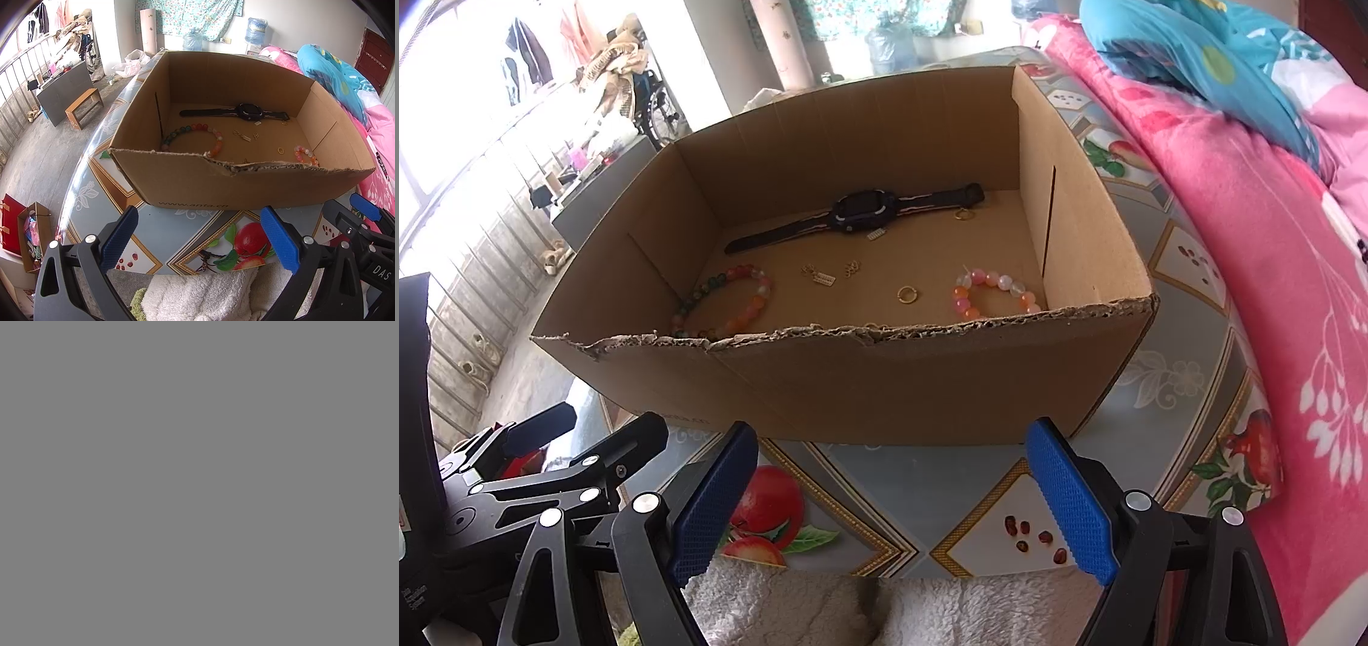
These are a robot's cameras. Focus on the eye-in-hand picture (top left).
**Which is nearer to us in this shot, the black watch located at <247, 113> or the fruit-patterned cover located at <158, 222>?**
The fruit-patterned cover

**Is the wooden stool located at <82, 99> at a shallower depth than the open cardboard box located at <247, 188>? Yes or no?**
No

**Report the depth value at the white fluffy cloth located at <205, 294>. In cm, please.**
Approx. 13.8 cm

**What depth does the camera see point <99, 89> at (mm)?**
Approx. 1177 mm

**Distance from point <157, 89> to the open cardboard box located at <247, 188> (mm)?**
Approx. 156 mm

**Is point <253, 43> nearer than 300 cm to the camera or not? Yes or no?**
Yes

